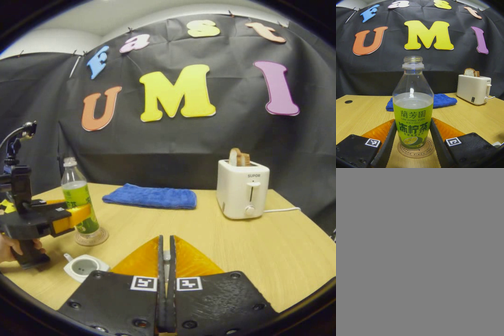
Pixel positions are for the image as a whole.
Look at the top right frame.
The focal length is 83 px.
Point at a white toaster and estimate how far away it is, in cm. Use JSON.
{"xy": [473, 89], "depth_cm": 33.5}
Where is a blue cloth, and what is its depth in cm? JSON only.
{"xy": [439, 101], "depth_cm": 35.6}
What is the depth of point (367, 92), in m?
0.559
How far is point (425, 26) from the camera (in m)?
0.463
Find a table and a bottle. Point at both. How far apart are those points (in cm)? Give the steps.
Table: at (349, 117), depth ≈ 23.9 cm
Bottle: at (412, 104), depth ≈ 9.7 cm
Offset in the image plane ≈ 27.8 cm
Depth offset = 23.9 - 9.7 = 14.2 cm
Distance = √(offset in the image plane² + depth offset²) = √(27.8² + 14.2²) = 31.2 cm
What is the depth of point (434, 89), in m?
0.548
